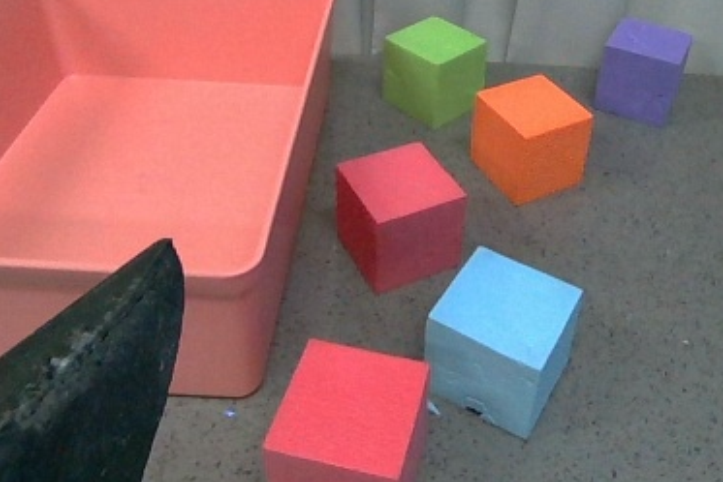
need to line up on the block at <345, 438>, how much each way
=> 4.5 cm left, then 20.7 cm down
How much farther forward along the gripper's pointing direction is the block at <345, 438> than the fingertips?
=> around 13.6 cm
